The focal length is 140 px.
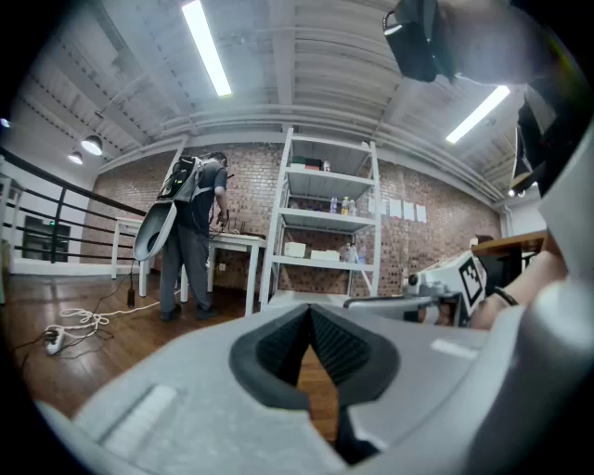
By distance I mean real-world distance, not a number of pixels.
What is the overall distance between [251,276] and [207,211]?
2.012 feet

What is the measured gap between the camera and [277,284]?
152.1 centimetres

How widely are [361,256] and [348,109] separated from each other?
215.9 centimetres

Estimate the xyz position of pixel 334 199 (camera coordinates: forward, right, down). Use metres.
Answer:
(1.244, 0.324, -0.333)

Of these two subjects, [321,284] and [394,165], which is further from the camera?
[394,165]

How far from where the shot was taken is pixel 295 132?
203.4 centimetres

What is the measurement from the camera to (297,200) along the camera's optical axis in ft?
5.731

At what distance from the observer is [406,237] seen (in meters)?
1.726

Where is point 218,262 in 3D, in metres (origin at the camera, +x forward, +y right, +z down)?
(1.556, -0.984, 0.319)

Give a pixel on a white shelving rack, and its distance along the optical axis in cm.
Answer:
(325, 217), 112.9 cm

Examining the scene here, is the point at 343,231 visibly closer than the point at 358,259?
No

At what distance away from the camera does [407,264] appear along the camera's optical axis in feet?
5.458

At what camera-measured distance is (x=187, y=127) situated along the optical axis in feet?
5.162

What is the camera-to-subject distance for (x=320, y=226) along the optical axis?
1.635m

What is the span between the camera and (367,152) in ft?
4.256

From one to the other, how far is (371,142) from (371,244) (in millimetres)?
1230

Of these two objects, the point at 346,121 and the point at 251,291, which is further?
the point at 346,121

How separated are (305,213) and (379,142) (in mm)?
1980

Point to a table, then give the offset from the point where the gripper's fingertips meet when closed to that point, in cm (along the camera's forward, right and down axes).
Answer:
(238, 240), offset (100.6, -52.1, -1.4)
